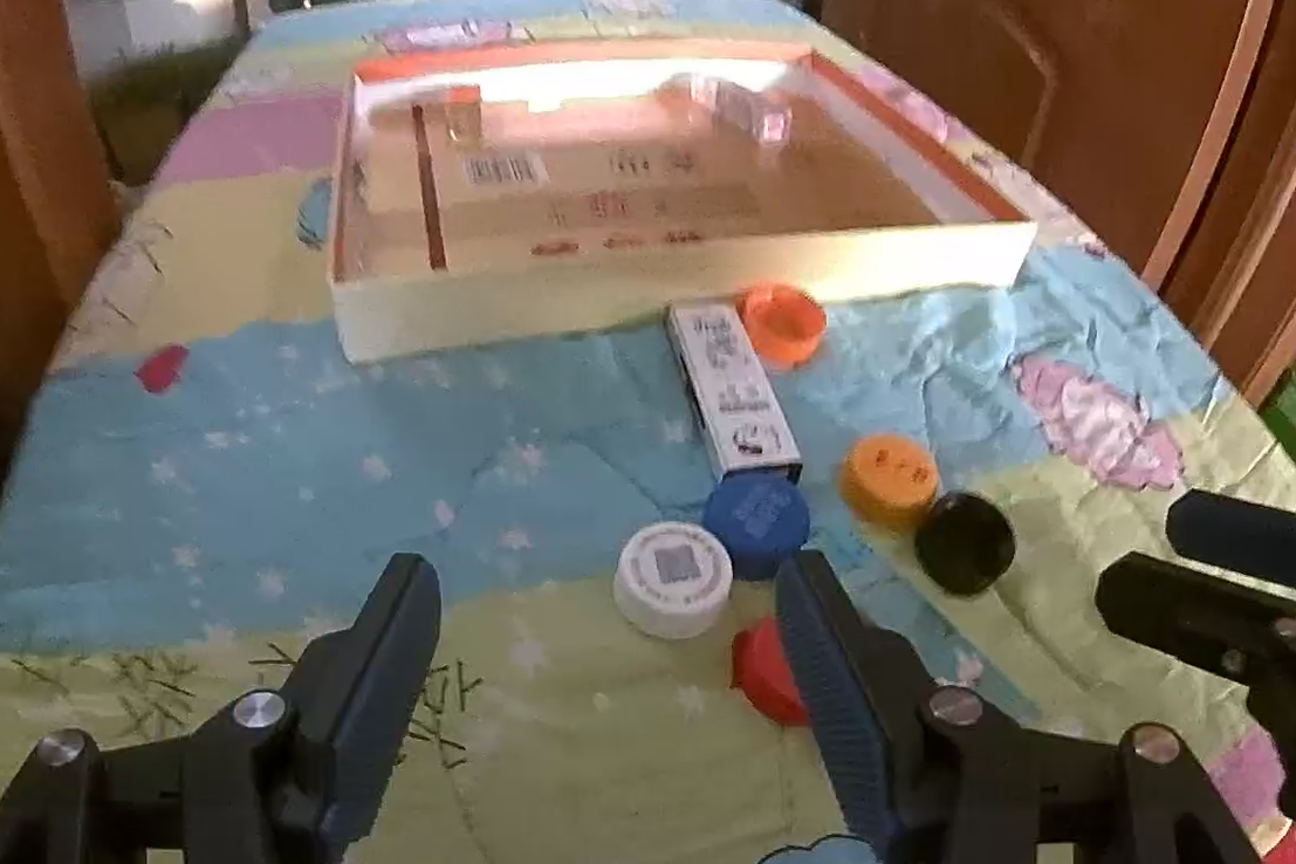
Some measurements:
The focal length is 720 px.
[request] Suppose the black cap at 967,541 is dragged straight away from the white cap at 674,578. Which way does it move in the camera's view, right or left?
[reply] Right
[request] From this camera angle, which side of the blue cap at 756,518 should you avoid searching to find the black cap at 967,541: right or left?
[reply] Left
